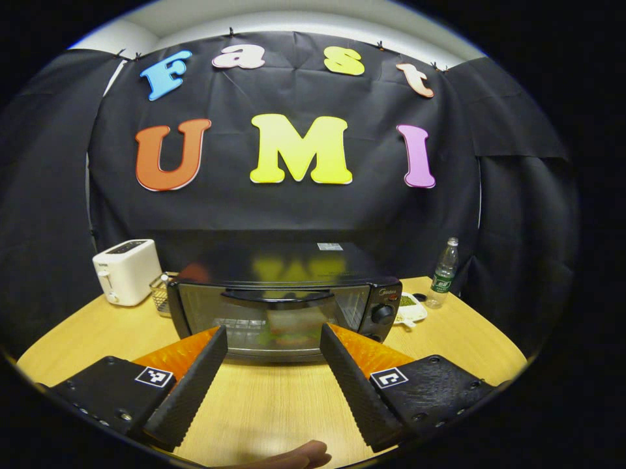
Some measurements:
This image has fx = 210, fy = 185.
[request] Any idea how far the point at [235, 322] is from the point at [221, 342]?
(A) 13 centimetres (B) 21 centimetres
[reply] (A) 13 centimetres
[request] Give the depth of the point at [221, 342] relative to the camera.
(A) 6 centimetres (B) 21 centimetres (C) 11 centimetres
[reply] (C) 11 centimetres
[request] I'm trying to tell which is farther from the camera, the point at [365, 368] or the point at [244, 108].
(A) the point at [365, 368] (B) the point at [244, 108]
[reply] (B) the point at [244, 108]
